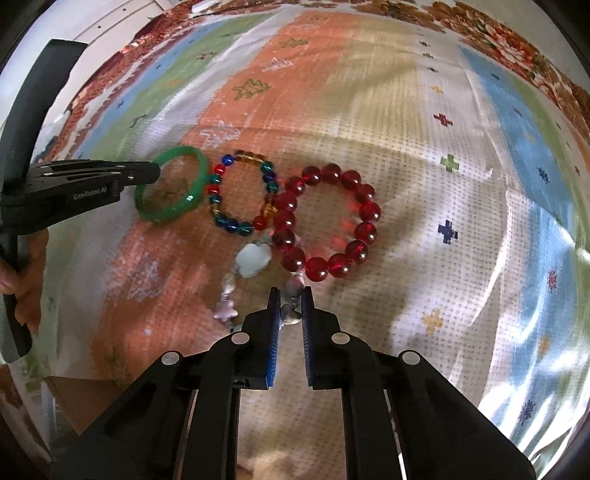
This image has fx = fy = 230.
1. Give me the range from the camera to the small pale charm near x=293, y=285. Tell me briefly.
Estimated at 4.8 inches.
2. How far is the spot at pixel x=263, y=57 from me, looking through this camera? Tell me briefly.
8.7 inches or so.
3. the depth at the spot at pixel x=128, y=284? Tell me briefly.
The camera is 5.4 inches from the spot at pixel x=128, y=284.
4. How much distance lies between the small pale charm near x=293, y=285 and the spot at pixel x=128, y=284, point to point? Tell me briefly.
Roughly 5.0 inches in a straight line.
5. Check whether the distance from the camera to the spot at pixel x=195, y=126 is below 10 inches.
Yes
6. I'd like the distance from the camera to the spot at pixel x=395, y=232. Tell me briefly.
That's 5.0 inches.
